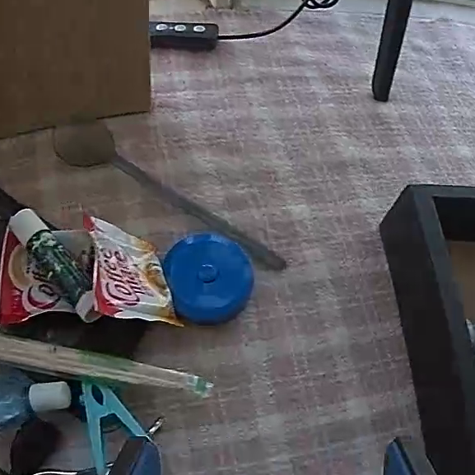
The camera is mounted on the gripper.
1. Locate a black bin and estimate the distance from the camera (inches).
413,291, 10 inches
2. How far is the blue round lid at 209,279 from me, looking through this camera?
About 10 inches.
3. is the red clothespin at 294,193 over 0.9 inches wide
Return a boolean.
Not in the image.
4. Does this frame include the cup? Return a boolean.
False
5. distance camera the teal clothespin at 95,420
About 8 inches.
